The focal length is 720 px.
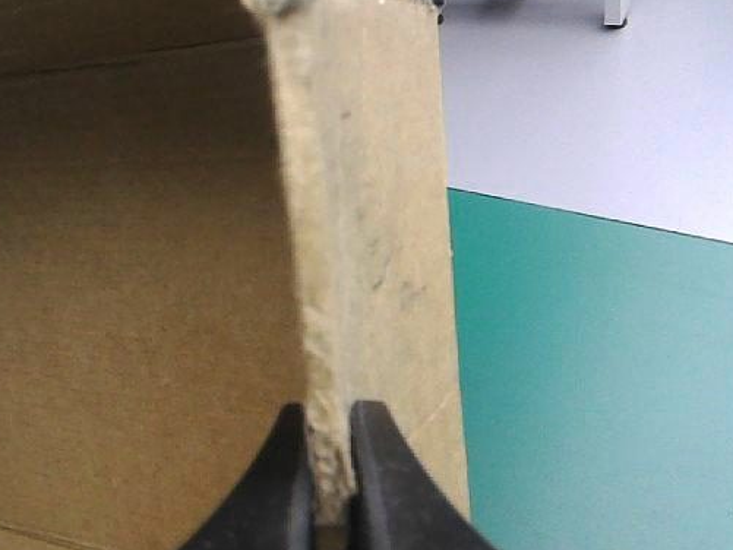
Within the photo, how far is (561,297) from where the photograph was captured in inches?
23.74

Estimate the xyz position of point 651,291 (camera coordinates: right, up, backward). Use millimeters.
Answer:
(223, -13, -585)

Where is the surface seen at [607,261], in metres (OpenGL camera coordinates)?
(0.199, 0.012, -0.613)

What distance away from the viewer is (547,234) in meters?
0.645

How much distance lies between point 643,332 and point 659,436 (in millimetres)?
85

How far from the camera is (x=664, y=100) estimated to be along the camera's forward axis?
1.950m

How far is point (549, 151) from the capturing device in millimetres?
1948

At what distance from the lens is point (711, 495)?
1.585 ft

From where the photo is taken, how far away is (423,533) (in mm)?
81

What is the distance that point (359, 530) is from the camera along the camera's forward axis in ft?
0.304

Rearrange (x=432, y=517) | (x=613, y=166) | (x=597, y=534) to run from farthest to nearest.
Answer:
(x=613, y=166), (x=597, y=534), (x=432, y=517)

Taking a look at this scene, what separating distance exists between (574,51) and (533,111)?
0.273 meters

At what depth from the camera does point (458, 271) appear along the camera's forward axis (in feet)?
2.120

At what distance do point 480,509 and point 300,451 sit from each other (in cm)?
44.5

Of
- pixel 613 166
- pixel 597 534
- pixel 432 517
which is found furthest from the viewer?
pixel 613 166

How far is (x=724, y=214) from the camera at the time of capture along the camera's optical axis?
1.679 m

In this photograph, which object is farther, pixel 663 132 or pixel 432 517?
pixel 663 132

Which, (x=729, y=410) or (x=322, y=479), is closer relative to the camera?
(x=322, y=479)

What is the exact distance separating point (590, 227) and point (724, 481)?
0.772 ft

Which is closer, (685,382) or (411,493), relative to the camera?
(411,493)

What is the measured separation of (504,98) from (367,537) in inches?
84.86

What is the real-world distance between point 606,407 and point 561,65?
5.939 feet

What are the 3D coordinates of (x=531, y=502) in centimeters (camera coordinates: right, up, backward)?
(11.3, -15.6, -50.8)
